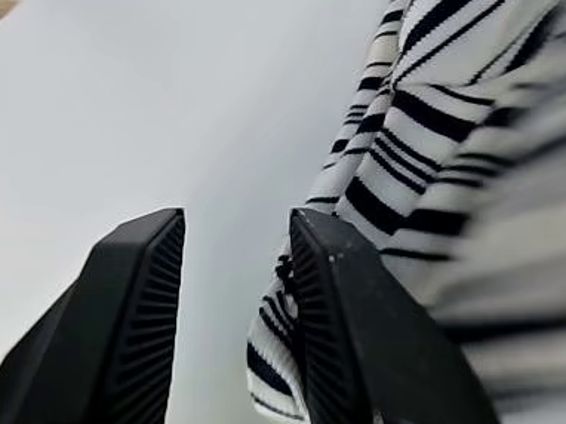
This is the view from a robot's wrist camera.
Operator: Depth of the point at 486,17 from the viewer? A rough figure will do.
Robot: About 13 cm from the camera.
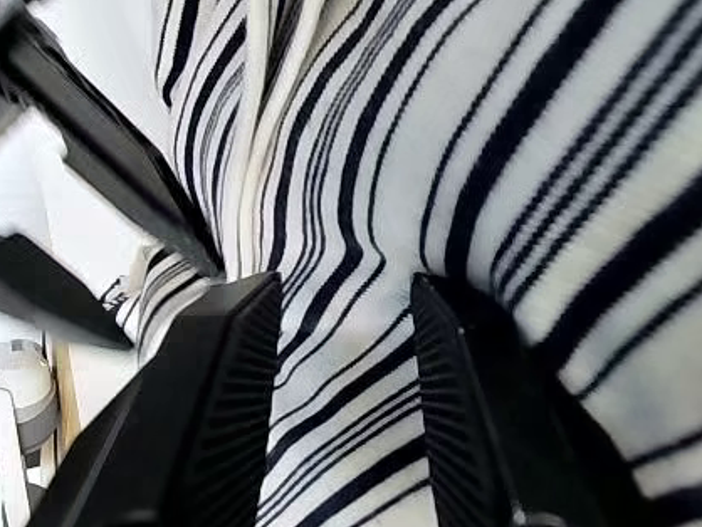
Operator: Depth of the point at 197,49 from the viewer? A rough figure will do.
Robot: About 14 cm from the camera.
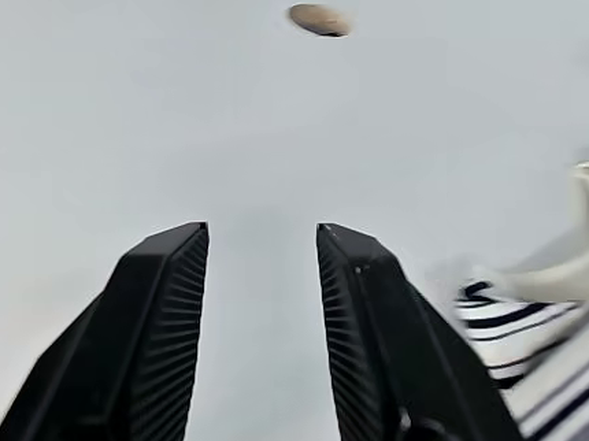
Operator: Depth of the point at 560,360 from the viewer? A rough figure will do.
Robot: About 15 cm from the camera.
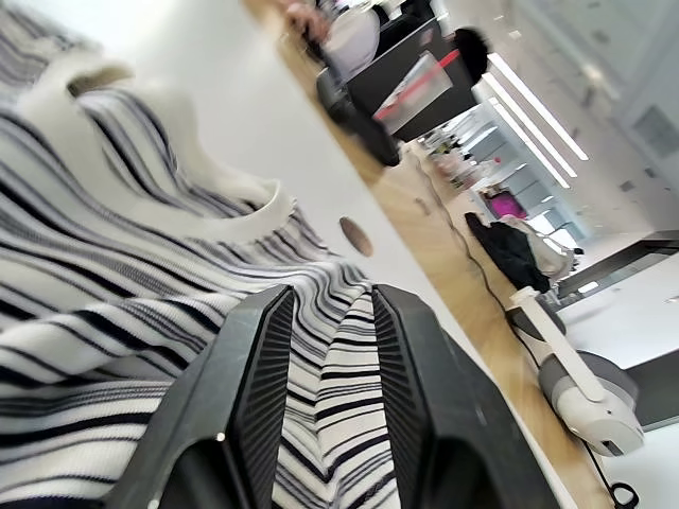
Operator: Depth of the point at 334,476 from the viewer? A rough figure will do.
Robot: About 14 cm from the camera.
